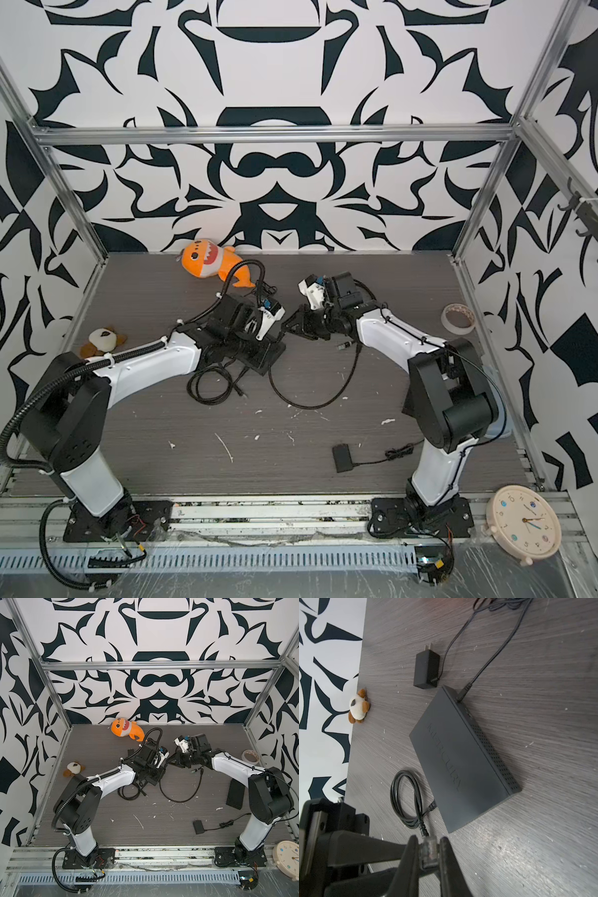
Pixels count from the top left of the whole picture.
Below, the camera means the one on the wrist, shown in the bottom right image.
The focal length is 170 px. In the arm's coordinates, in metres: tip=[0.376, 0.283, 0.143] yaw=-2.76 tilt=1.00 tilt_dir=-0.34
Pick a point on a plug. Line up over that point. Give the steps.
Plug: at (429, 853)
Going straight down, the gripper lands at: (522, 809)
Gap right in the image ~ 0.005 m, after correcting for the viewing angle (in raw pixels, the point is left of the landing spot)
Gap up in the image ~ 0.000 m
Image right, in the arm's axes = (cos(yaw), sin(yaw)) = (cos(-2.76), sin(-2.76)) = (-0.928, -0.372)
Image up, in the arm's axes = (-sin(yaw), cos(yaw)) = (0.372, -0.928)
Move = gap right * image right + gap up * image up = 0.005 * (-0.928, -0.372) + 0.000 * (0.372, -0.928) = (-0.005, -0.002) m
Target = tip + move = (0.376, 0.283) + (-0.005, -0.002) = (0.371, 0.281) m
Distance to move = sqrt((-0.005)**2 + (-0.002)**2) = 0.005 m
Lined up before moving (within 0.02 m)? 0.005 < 0.02, so yes
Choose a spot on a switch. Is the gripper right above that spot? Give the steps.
Switch: at (461, 763)
Going straight down, the gripper lands at: (522, 809)
Gap right in the image ~ -0.058 m
Gap up in the image ~ 0.047 m
Image right, in the arm's axes = (cos(yaw), sin(yaw)) = (cos(-2.76), sin(-2.76)) = (-0.928, -0.372)
Image up, in the arm's axes = (-sin(yaw), cos(yaw)) = (0.372, -0.928)
Move = gap right * image right + gap up * image up = -0.058 * (-0.928, -0.372) + 0.047 * (0.372, -0.928) = (0.071, -0.022) m
Target = tip + move = (0.376, 0.283) + (0.071, -0.022) = (0.447, 0.261) m
Distance to move = sqrt(0.071**2 + (-0.022)**2) = 0.074 m
Lined up (within 0.02 m)? 0.074 >= 0.02, so no
